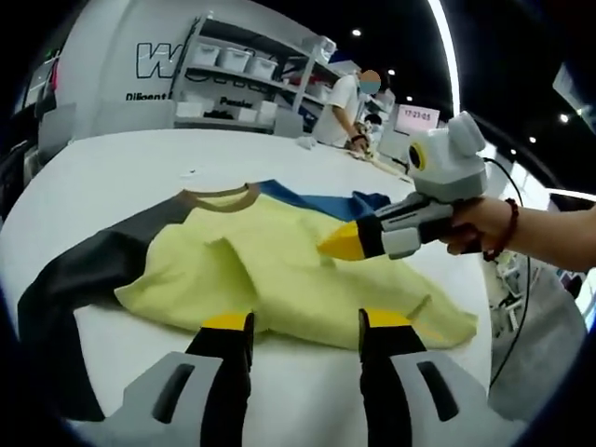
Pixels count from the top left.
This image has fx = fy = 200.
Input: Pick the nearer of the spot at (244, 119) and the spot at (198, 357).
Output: The spot at (198, 357).
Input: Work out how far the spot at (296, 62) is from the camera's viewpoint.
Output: Approximately 2.308 meters.
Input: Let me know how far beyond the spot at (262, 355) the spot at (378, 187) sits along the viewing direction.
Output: Approximately 0.575 meters.
